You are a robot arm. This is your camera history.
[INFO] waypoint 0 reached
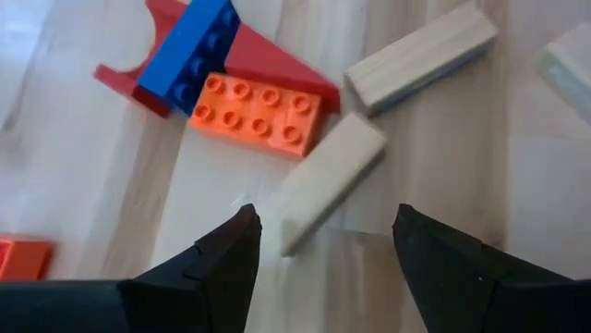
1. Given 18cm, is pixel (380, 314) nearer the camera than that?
yes
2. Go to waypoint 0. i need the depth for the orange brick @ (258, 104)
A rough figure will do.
15cm
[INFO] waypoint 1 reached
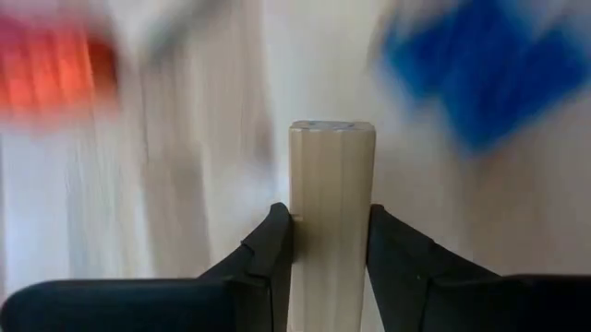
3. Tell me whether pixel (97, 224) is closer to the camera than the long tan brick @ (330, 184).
no
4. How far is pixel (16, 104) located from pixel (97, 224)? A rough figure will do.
8cm
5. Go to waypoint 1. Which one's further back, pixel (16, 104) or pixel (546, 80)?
pixel (16, 104)
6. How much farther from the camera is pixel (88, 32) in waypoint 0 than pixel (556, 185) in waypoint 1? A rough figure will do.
6cm
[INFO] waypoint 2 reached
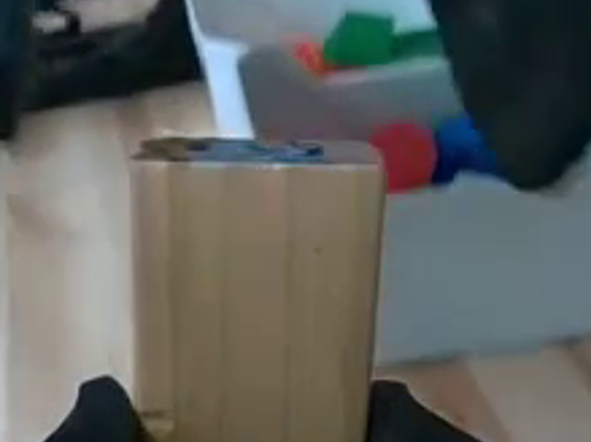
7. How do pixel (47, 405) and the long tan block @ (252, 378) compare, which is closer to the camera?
the long tan block @ (252, 378)
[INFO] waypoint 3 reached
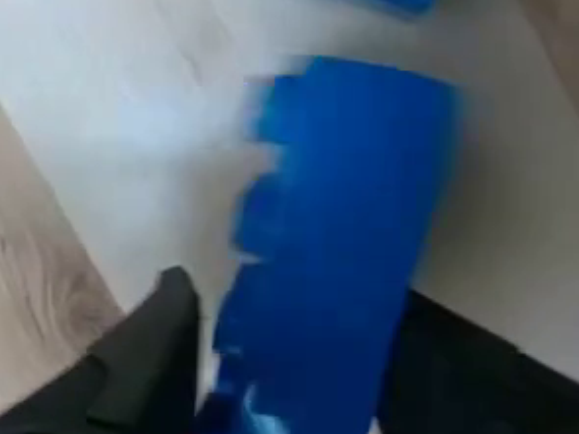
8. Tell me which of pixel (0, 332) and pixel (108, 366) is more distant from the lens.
pixel (0, 332)
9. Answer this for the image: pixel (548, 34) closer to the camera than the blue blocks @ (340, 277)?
no
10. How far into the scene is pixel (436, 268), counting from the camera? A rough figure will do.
11cm
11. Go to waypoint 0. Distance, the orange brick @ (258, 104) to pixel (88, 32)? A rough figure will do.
15cm
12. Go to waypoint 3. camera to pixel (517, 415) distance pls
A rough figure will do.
6cm
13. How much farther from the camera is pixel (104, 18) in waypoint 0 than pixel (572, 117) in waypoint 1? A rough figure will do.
6cm
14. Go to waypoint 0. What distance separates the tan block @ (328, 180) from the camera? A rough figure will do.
14cm
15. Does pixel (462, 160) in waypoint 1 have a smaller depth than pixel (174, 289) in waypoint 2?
no
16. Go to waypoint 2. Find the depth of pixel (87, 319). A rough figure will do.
37cm
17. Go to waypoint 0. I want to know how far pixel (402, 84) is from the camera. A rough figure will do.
15cm
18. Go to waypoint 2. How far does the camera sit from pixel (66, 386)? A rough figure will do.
34cm
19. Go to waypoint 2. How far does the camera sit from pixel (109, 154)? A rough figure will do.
49cm
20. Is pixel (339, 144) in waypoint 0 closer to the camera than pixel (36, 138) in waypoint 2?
yes
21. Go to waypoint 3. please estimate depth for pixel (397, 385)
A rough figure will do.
9cm
